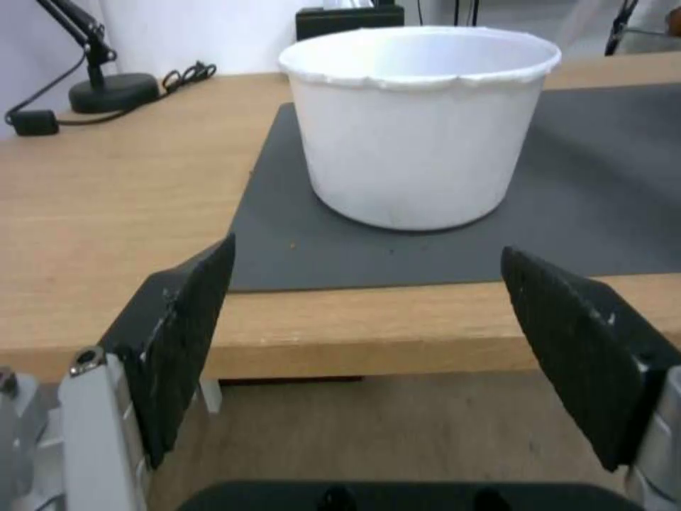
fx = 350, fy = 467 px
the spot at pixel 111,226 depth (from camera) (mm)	318
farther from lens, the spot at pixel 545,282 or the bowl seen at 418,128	bowl seen at 418,128
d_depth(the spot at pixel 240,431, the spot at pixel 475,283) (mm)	821
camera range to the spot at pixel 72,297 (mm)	248
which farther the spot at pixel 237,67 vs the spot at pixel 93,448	spot at pixel 237,67
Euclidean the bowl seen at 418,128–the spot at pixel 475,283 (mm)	89
